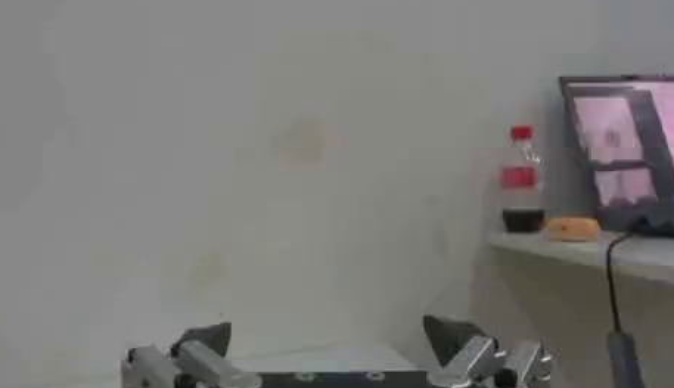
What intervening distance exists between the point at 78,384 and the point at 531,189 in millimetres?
724

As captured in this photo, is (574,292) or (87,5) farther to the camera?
(574,292)

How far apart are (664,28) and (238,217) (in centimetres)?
86.4

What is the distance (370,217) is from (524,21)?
1.417ft

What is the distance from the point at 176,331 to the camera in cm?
69.3

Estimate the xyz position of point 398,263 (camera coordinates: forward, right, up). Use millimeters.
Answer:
(792, 100, -114)

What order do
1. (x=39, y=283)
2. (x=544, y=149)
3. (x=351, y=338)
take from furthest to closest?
(x=544, y=149) > (x=351, y=338) > (x=39, y=283)

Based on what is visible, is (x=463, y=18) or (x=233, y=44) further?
(x=463, y=18)

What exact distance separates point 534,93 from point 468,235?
0.898ft

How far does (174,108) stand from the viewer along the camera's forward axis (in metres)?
0.680

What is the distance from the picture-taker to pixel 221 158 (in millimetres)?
704

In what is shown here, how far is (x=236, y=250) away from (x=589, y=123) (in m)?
0.622

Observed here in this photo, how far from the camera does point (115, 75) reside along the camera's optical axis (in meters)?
0.653

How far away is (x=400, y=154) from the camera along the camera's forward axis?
788 millimetres

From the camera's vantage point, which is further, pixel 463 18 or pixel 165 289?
pixel 463 18

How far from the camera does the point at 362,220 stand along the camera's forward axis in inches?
30.38

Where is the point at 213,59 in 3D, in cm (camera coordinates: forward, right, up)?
(69.4, -18.0, 19.4)

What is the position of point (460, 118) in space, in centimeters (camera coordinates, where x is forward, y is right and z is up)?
(82.0, 20.4, 12.4)

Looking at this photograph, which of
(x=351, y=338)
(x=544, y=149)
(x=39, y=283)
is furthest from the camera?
(x=544, y=149)

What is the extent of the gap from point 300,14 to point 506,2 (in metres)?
0.361

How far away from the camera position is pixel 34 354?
2.080 feet

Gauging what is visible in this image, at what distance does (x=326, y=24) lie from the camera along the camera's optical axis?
746 millimetres

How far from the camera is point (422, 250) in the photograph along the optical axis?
0.803 m
